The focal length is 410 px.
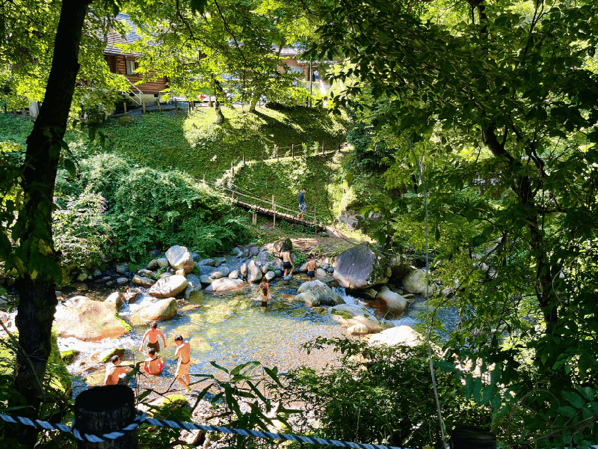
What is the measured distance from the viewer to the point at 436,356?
4918 mm

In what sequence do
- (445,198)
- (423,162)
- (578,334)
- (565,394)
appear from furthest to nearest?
(423,162) > (445,198) > (578,334) > (565,394)

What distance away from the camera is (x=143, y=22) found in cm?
641

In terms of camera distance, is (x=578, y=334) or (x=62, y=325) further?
(x=62, y=325)

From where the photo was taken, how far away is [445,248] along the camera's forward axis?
4242 millimetres

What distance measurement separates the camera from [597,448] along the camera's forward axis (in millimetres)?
1465

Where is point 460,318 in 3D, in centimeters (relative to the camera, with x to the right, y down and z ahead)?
(188, 109, 471)

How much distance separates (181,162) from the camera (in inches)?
789

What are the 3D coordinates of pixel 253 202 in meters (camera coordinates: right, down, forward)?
(-2.09, -1.02, 18.78)

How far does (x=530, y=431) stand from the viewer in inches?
70.8

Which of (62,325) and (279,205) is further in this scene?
(279,205)

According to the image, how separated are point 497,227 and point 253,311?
30.2ft

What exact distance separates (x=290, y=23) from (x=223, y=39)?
6.11 ft

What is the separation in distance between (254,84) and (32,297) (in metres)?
3.51

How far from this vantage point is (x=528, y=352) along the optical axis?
4.99 m

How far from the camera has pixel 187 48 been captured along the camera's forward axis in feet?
19.5

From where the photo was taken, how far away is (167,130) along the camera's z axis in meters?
21.4

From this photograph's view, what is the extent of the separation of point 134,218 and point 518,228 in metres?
13.6

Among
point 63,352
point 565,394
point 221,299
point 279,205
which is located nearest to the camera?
point 565,394

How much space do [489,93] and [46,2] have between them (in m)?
5.90

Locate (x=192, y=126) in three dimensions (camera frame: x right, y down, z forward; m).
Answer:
(-5.73, -5.25, 21.86)

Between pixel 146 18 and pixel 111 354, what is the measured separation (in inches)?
258

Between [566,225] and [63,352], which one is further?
[63,352]
